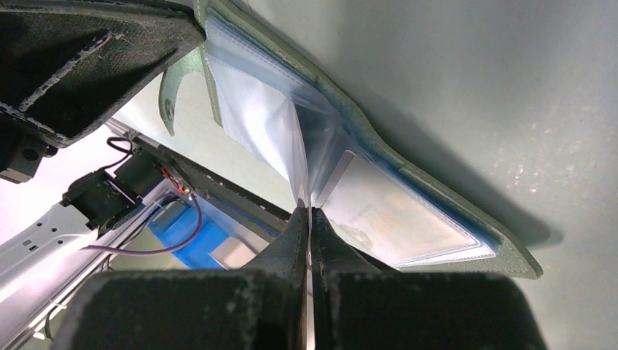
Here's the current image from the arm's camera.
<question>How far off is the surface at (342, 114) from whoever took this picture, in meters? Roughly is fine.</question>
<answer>0.11 m</answer>
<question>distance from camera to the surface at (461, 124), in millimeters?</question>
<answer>88 mm</answer>
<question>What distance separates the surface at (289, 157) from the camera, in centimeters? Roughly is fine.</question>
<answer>15 cm</answer>
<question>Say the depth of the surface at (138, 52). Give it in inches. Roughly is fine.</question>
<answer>5 in</answer>
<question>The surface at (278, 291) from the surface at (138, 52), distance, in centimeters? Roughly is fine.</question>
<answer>13 cm</answer>
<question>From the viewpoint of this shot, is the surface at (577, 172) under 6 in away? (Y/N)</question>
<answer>Y</answer>
